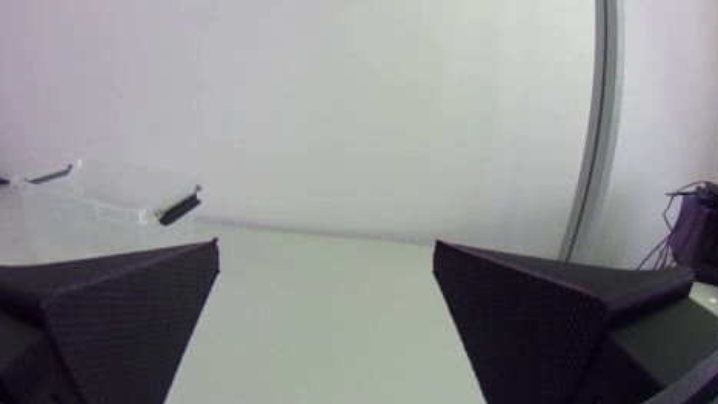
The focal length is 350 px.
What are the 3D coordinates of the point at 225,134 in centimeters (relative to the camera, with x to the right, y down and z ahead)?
(-29.8, -14.7, 72.9)

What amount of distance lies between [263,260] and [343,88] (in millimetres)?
396

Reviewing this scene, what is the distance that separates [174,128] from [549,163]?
94.7 cm

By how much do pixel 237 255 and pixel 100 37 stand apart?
2.096ft

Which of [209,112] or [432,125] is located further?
[432,125]

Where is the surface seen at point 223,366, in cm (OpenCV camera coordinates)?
(-15.5, 20.2, 36.4)

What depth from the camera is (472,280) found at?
8.5cm

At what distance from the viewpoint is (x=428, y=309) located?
1.800 ft

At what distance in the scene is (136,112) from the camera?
0.69 meters

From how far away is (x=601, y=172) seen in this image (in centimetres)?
56.4

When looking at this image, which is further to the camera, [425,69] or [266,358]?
[425,69]

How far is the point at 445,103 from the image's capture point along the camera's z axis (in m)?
0.76

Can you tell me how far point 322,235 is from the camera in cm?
79.6

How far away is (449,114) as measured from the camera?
0.77 metres

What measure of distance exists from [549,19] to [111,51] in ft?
3.64

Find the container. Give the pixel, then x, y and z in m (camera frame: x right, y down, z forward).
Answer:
[108,194], at (-0.428, -0.001, 0.491)

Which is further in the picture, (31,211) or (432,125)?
(432,125)

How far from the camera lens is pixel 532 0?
698 millimetres
